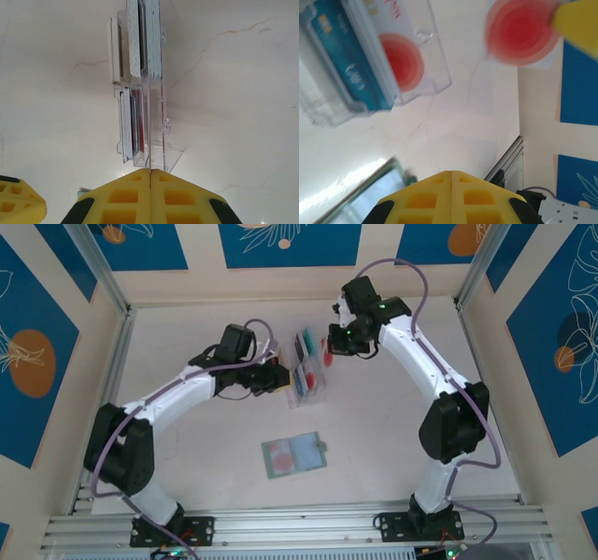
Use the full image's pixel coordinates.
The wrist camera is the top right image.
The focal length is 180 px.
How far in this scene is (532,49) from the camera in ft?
0.453

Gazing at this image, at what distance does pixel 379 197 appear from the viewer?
23.8 centimetres

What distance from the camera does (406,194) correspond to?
0.067 m

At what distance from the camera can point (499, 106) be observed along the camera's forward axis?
51.9cm

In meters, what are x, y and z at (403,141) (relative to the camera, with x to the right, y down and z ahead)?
(-0.066, 0.043, 0.267)

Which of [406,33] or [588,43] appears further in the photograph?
[406,33]

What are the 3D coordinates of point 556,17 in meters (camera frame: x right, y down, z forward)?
(0.073, -0.064, 0.123)

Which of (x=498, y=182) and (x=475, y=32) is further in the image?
(x=498, y=182)

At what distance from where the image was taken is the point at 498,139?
1.748 ft

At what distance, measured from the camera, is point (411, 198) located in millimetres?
68

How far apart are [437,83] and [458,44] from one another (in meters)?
0.097

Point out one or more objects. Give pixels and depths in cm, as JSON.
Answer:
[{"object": "cream card", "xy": [516, 30], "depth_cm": 13.5}]

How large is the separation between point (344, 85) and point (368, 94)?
0.083 feet

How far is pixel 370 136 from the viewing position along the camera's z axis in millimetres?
227

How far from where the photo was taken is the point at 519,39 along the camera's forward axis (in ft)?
0.452

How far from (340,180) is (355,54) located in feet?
0.474

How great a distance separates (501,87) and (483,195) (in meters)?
0.483
